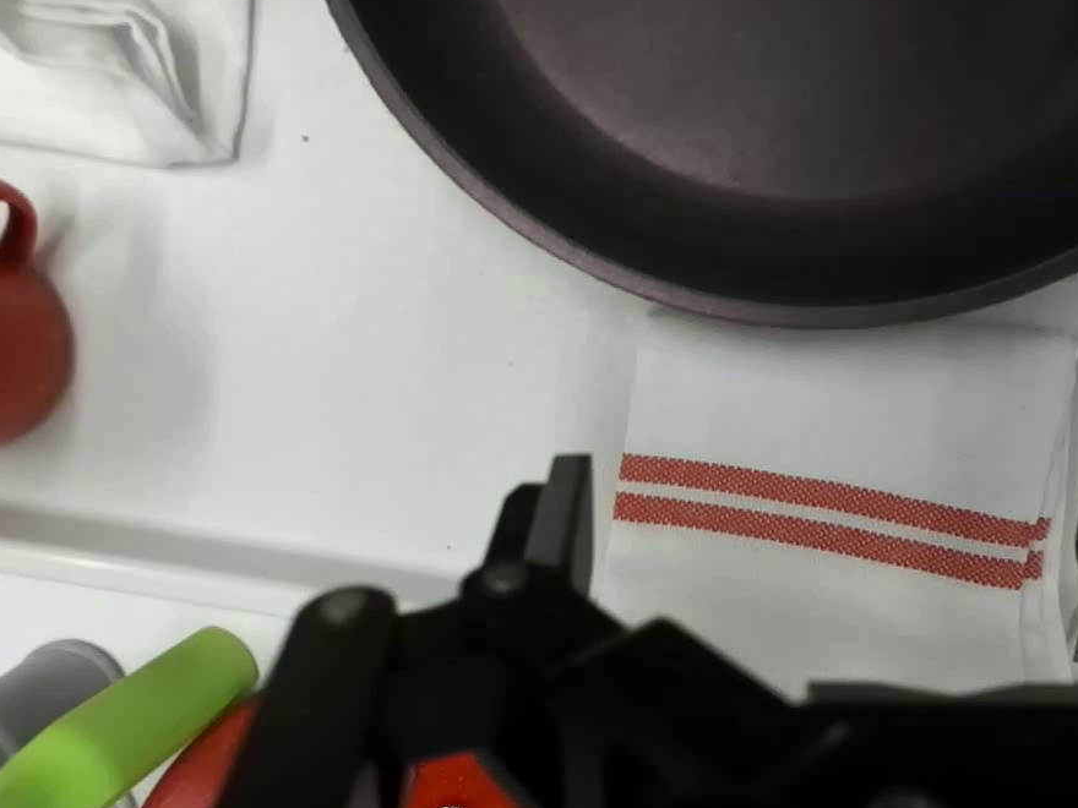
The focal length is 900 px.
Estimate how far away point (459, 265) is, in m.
0.320
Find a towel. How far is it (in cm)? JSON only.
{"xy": [834, 413], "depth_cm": 30.6}
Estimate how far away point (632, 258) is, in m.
0.268
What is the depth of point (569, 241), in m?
0.262
